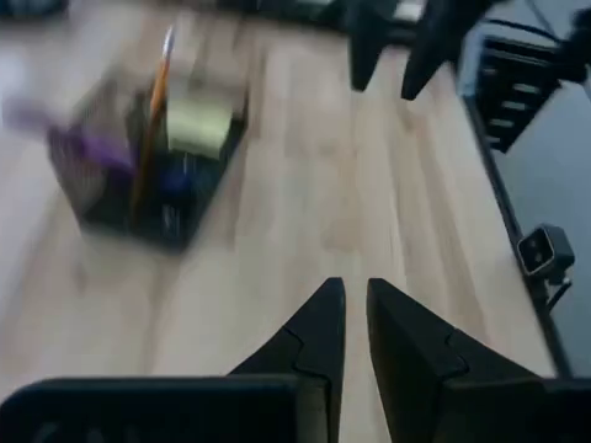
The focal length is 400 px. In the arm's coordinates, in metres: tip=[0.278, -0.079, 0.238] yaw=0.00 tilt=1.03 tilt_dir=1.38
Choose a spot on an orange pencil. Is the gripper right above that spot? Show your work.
Orange pencil: pixel (160, 84)
Where the gripper would land: below the image
Gap right in the image ~ -0.114 m
Gap up in the image ~ 0.260 m
Image right, in the arm's axes = (cos(yaw), sin(yaw)) = (cos(0.00), sin(0.00)) = (1.000, 0.000)
Image up, in the arm's axes = (-sin(yaw), cos(yaw)) = (0.000, 1.000)
Move = gap right * image right + gap up * image up = -0.114 * (1.000, 0.000) + 0.260 * (0.000, 1.000) = (-0.114, 0.260) m
New position = tip + move = (0.278, -0.079) + (-0.114, 0.260) = (0.164, 0.181) m
Distance to move = sqrt((-0.114)**2 + 0.260**2) = 0.284 m
Lined up (within 0.02 m)? 0.284 >= 0.02, so no
